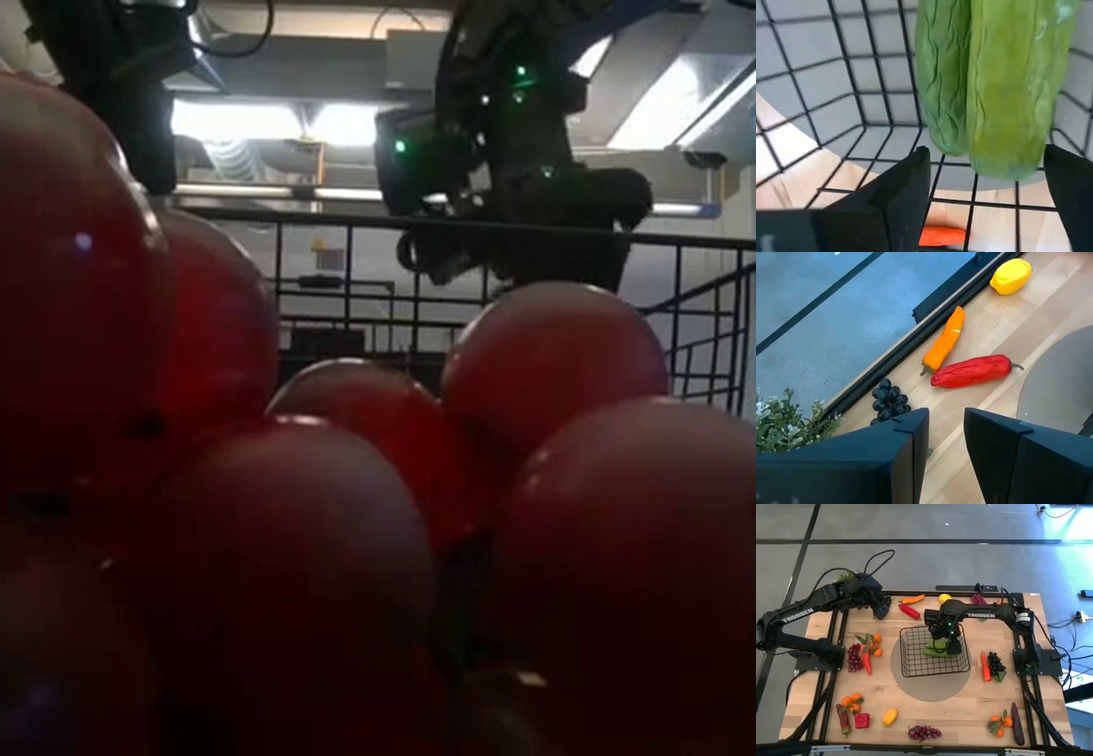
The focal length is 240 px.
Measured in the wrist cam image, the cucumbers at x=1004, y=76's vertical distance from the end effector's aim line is 1.6 inches up.
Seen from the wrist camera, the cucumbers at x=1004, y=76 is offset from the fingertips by 0.2 inches right.
